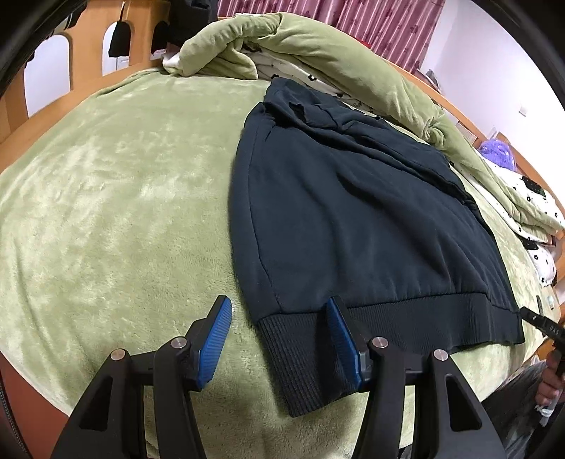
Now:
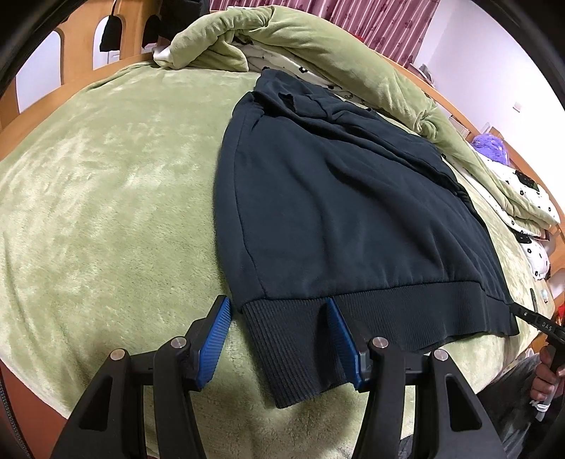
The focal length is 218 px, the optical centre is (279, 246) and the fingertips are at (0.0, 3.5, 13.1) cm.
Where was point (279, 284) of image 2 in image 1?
[294, 298]
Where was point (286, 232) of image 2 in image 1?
[300, 246]
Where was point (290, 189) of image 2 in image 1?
[302, 203]
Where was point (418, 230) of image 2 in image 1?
[425, 241]
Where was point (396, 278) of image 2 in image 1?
[405, 290]
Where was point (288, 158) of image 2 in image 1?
[299, 169]
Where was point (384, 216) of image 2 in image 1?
[393, 230]
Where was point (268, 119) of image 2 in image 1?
[279, 130]
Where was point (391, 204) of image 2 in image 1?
[398, 215]
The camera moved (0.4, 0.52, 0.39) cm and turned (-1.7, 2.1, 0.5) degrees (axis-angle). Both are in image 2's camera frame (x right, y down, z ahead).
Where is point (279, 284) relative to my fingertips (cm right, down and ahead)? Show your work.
Same point in image 1: (294, 298)
Lens distortion: small
Without the rotation = (294, 298) rotated by (1.7, -2.1, -0.5) degrees = (286, 291)
Shift in x = 286 - 279 = 7 px, too small to triangulate
Depth ~ 11.7 cm
Right of the camera = (x - centre x) * depth / focal length = (279 - 279) * 11.7 / 218 = 0.0 cm
Down from the camera = (y - centre y) * depth / focal length = (284 - 246) * 11.7 / 218 = 2.0 cm
Offset = (right, down, depth) - fingertips = (0.0, 2.0, 11.7) - (0.0, 3.5, 13.1) = (0.0, -1.5, -1.4) cm
If I closed now, would that point be between the fingertips? maybe
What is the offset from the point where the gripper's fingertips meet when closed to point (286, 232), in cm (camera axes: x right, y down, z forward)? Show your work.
Same point in image 1: (300, 246)
Lens distortion: small
Without the rotation = (300, 246) rotated by (1.7, -2.1, -0.5) degrees = (292, 239)
Shift in y = 239 - 232 = 7 px, too small to triangulate
Depth ~ 14.3 cm
Right of the camera = (x - centre x) * depth / focal length = (286 - 279) * 14.3 / 218 = 0.5 cm
Down from the camera = (y - centre y) * depth / focal length = (232 - 246) * 14.3 / 218 = -0.9 cm
Offset = (right, down, depth) - fingertips = (0.5, -0.9, 14.3) - (0.0, 3.5, 13.1) = (0.5, -4.4, 1.2) cm
If I closed now, would that point be between the fingertips? no
